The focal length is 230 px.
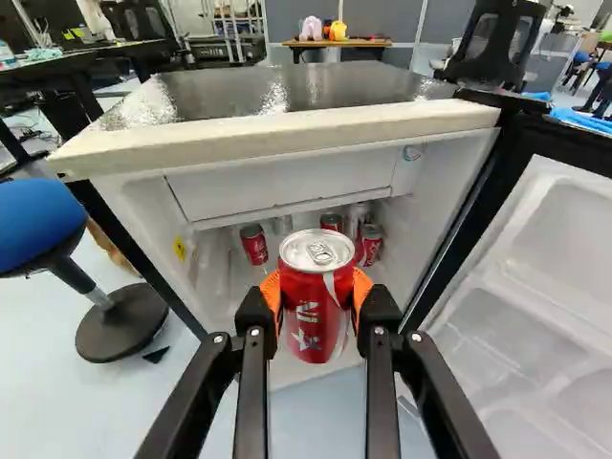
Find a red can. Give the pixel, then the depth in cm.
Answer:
[315, 311], 16.6 cm

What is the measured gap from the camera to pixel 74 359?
2.632ft

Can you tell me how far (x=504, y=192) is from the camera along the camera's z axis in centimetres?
27.7

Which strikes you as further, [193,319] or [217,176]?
[193,319]

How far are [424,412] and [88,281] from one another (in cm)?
95.3

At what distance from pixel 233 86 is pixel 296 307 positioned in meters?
0.336

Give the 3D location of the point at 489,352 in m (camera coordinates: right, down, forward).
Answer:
(0.262, 0.171, 0.342)

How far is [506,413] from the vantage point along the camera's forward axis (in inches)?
14.22

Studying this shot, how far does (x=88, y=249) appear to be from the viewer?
1.206 m

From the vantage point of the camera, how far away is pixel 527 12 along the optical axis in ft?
3.665

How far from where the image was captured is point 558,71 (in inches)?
95.91

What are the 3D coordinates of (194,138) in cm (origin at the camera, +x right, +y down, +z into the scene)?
(-10.2, -8.5, 19.1)

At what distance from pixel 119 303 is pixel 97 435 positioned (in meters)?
0.409

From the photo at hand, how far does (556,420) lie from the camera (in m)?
0.300

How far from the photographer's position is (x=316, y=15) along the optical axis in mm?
2383

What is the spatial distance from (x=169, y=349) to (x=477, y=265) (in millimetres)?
986

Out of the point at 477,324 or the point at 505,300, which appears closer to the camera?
the point at 505,300

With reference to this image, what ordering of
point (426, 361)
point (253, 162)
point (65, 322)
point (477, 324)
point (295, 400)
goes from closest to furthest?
point (426, 361), point (253, 162), point (477, 324), point (295, 400), point (65, 322)
